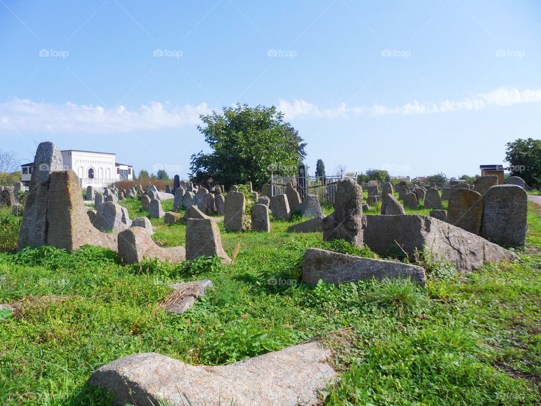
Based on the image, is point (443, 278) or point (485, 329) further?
point (443, 278)

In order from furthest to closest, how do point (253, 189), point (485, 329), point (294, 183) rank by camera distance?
1. point (253, 189)
2. point (294, 183)
3. point (485, 329)

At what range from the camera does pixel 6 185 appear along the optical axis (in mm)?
32220

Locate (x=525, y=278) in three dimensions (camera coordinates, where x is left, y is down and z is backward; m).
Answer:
(-4.44, 1.31, -6.63)

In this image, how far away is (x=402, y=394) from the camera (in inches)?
126

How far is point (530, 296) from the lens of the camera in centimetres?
564

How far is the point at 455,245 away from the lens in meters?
7.37

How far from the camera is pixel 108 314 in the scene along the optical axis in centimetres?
451

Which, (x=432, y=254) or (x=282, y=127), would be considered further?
(x=282, y=127)

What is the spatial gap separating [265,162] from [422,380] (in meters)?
28.5

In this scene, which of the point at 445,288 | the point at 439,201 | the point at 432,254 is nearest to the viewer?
the point at 445,288

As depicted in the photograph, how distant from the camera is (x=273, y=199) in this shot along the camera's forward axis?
649 inches

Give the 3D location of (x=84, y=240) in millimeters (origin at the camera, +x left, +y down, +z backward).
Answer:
(4241, 843, -8663)

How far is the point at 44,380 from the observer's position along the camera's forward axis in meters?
3.24

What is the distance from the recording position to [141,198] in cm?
2164

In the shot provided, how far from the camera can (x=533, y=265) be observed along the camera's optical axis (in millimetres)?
7669

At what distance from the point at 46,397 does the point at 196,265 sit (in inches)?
158

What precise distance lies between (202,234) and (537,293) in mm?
5871

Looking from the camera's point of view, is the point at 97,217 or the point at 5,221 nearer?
the point at 5,221

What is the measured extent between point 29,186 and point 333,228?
760 cm

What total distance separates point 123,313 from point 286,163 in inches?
1145

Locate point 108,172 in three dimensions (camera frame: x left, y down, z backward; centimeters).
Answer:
(2845, -533, -6691)

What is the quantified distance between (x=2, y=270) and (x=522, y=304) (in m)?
8.39
